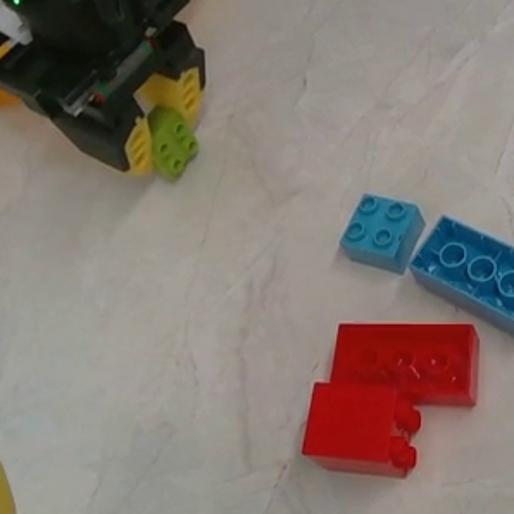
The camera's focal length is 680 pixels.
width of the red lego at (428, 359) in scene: 0.032 m
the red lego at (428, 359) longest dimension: 0.065 m
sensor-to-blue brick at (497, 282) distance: 0.305 m
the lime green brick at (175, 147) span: 0.043 m
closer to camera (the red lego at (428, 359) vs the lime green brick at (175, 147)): the red lego
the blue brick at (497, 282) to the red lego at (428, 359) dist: 0.047 m
